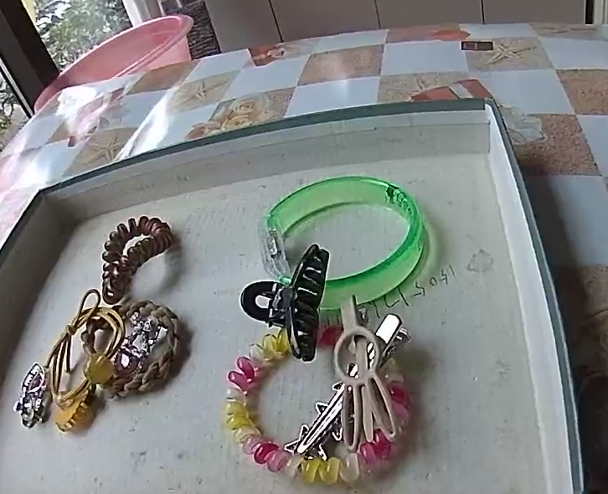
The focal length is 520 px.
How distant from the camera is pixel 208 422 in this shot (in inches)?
7.56

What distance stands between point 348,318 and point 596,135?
0.662 ft

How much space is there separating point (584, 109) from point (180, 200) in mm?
259

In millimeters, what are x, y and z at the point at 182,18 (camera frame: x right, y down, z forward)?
(-285, -544, 1091)

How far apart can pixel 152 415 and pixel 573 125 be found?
28.0 cm

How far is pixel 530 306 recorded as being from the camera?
18.3 cm

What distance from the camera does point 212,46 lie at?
1373 millimetres

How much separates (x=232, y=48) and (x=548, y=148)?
4.636ft

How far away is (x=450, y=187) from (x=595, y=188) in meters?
0.076

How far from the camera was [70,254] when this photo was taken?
0.315 metres

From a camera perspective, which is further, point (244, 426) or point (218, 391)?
point (218, 391)

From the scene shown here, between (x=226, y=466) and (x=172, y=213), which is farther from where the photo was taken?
(x=172, y=213)

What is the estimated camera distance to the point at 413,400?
0.176m

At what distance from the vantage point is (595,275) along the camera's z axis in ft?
0.651

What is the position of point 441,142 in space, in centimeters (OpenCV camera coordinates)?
(7.3, -6.0, 27.3)

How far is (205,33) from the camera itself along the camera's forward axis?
4.408 ft

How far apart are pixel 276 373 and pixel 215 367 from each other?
2.9cm

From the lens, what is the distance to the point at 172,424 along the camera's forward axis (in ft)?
0.644

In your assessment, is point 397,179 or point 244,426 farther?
point 397,179

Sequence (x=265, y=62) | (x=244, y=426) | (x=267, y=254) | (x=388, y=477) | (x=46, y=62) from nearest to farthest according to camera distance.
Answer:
1. (x=388, y=477)
2. (x=244, y=426)
3. (x=267, y=254)
4. (x=265, y=62)
5. (x=46, y=62)

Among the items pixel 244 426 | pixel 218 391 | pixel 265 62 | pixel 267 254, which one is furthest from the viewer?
pixel 265 62

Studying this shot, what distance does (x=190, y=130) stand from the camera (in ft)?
1.270

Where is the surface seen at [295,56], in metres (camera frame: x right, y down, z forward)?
(-0.012, -0.174, 0.445)
